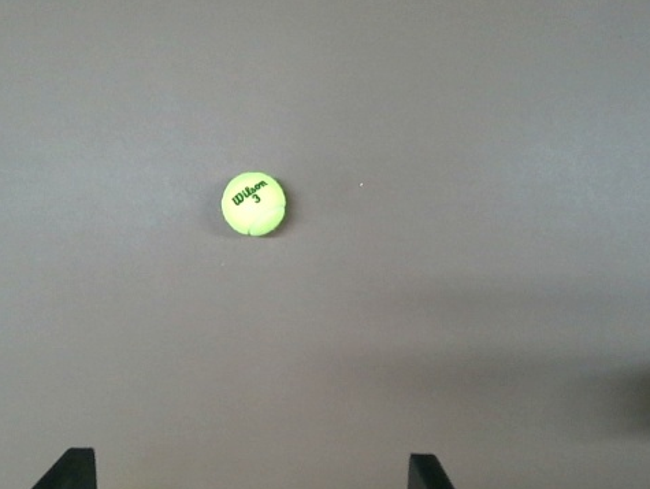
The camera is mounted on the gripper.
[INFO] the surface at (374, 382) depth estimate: 0.624 m
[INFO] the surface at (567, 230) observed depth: 0.626 m
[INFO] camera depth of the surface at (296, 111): 0.613 m
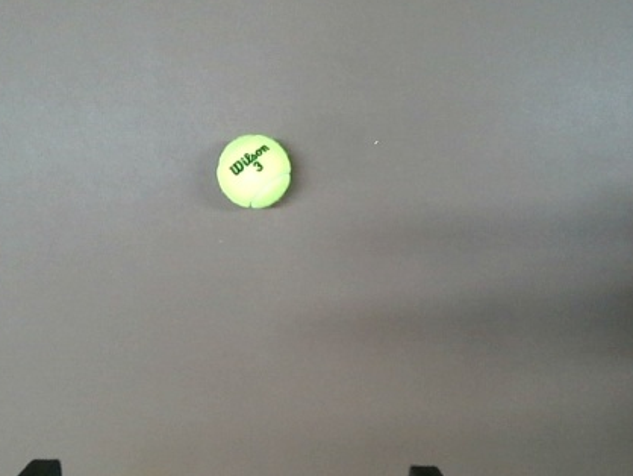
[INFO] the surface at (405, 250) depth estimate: 0.606 m
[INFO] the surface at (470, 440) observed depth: 0.630 m
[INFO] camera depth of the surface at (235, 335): 0.609 m
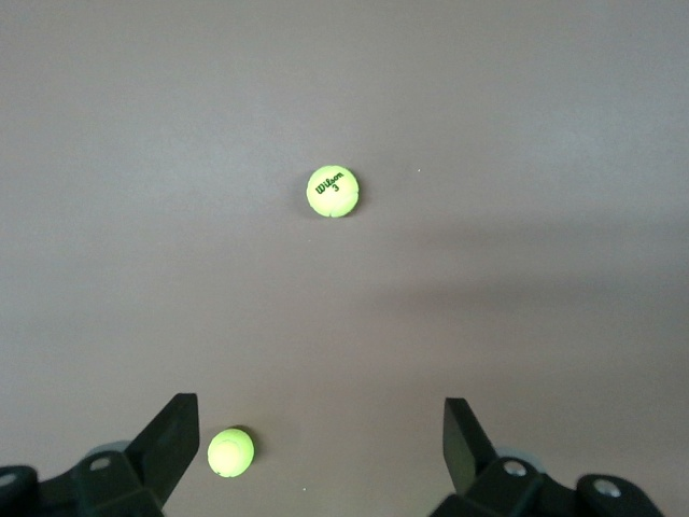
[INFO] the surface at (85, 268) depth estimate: 0.625 m
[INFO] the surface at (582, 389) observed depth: 0.626 m
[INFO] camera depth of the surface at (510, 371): 0.626 m
